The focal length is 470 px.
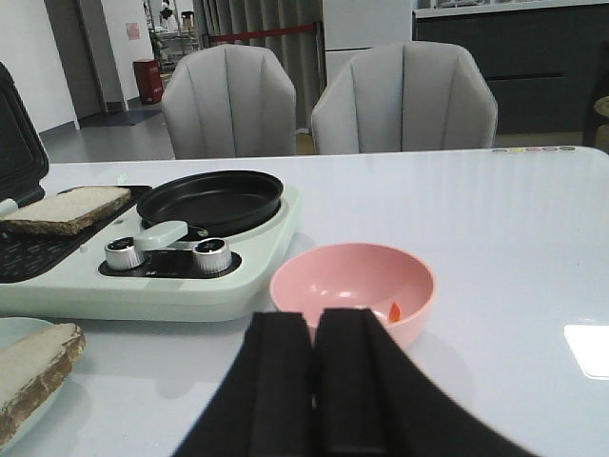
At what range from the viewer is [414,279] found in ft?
1.31

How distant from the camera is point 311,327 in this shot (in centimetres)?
37.0

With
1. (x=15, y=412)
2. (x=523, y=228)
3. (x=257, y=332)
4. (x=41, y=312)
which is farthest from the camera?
(x=523, y=228)

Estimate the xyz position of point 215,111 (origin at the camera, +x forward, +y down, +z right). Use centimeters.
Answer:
(178.4, -40.2, -32.8)

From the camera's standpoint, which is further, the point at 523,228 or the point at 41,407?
the point at 523,228

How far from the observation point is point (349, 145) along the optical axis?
1.31 m

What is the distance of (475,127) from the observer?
46.00 inches

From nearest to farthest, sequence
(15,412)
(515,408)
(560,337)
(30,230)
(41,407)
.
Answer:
(15,412) < (515,408) < (41,407) < (560,337) < (30,230)

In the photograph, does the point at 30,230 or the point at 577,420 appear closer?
the point at 577,420

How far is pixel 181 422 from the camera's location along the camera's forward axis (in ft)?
1.11

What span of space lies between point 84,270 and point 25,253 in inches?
4.20

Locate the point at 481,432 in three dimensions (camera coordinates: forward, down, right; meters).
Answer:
(0.069, 0.031, 0.026)

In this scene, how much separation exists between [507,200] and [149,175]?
0.62 m

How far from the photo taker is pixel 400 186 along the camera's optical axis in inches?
28.59

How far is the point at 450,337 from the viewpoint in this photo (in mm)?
393

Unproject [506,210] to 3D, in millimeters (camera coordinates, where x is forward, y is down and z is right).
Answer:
(614, -9, 267)

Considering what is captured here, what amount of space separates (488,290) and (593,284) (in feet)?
0.32

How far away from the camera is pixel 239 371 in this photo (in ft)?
0.29

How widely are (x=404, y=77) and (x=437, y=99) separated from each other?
0.11m

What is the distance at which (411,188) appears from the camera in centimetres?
71.8

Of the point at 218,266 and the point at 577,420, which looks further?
the point at 218,266

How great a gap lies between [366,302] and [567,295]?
18.4cm

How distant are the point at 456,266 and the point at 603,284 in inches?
5.21
